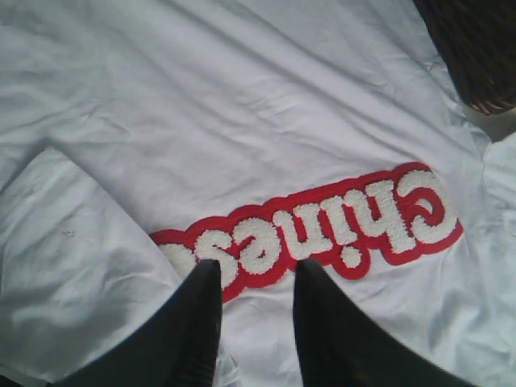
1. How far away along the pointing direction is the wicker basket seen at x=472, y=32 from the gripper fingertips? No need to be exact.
14 in from the fingertips.
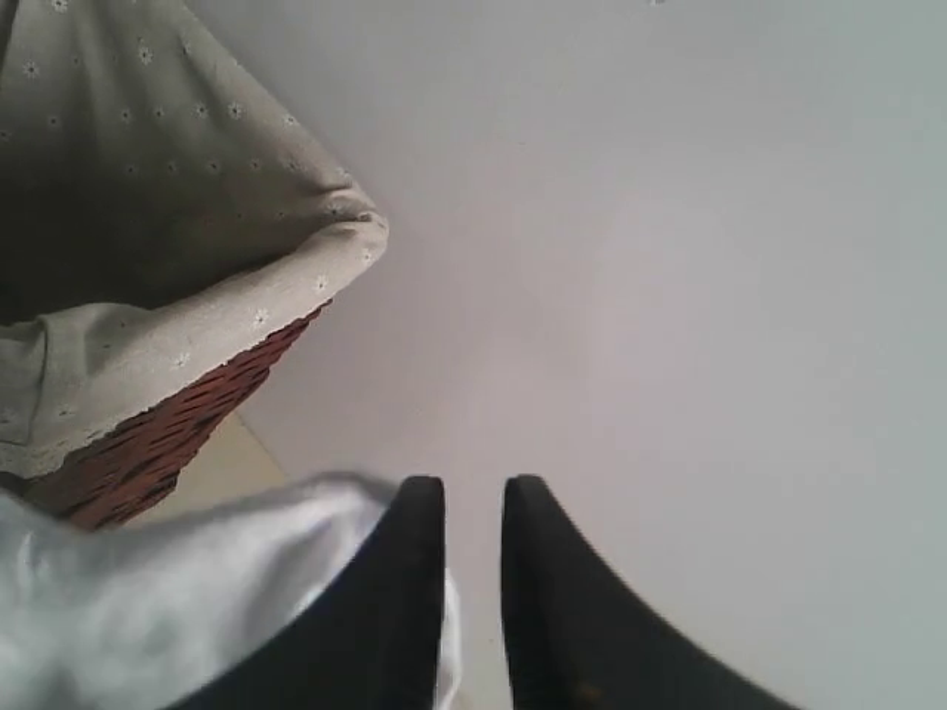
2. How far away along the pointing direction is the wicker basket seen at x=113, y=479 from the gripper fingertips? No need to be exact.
11 in from the fingertips.
